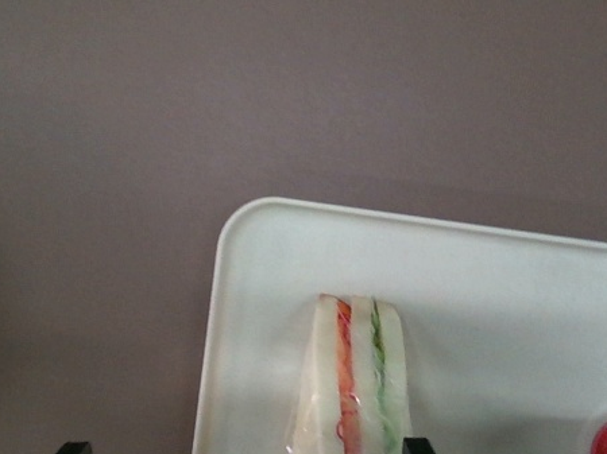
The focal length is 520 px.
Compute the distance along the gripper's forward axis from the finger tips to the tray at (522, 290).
Approx. 13.8 centimetres.
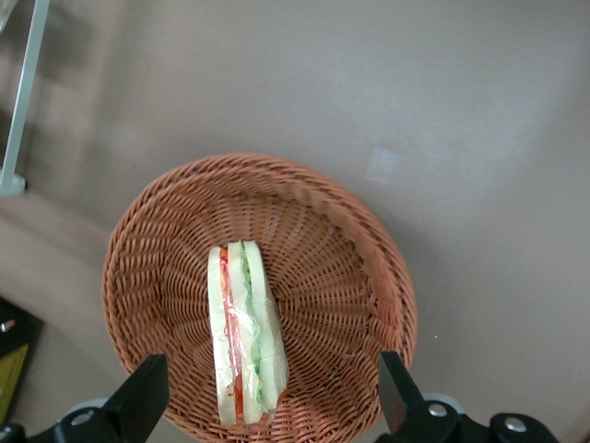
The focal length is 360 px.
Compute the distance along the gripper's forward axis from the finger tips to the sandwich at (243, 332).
Approx. 11.8 centimetres.
